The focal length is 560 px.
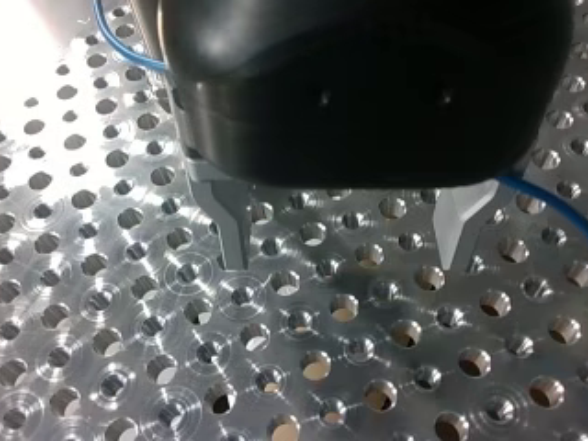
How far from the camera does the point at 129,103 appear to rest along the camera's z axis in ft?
0.737

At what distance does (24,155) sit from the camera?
0.702ft

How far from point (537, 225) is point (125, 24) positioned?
0.190m

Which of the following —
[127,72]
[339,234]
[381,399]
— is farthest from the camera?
[127,72]

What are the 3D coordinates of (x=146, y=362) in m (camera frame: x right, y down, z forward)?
(-0.044, 0.042, 0.165)

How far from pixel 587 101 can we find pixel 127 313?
7.02 inches

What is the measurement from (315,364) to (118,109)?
0.130 metres

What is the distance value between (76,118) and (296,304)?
12.0 cm

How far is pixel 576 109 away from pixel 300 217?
10.9 cm

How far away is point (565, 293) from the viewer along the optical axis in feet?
0.545

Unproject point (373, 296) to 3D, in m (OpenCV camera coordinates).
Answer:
(0.025, 0.024, 0.171)

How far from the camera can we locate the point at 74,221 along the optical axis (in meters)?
0.195

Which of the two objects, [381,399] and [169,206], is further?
[169,206]

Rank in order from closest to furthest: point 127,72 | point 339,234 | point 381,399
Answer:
point 381,399
point 339,234
point 127,72

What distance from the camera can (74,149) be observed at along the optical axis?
0.214m

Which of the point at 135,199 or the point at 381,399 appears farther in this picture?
the point at 135,199

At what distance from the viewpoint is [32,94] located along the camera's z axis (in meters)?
0.232

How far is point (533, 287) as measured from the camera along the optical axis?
0.169 m

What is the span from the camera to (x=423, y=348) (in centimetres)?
16.0

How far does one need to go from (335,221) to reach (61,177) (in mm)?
102

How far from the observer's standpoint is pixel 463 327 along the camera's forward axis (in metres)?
0.163

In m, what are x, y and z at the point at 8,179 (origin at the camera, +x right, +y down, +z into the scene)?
(-0.105, -0.015, 0.208)

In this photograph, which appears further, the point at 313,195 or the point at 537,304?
the point at 313,195
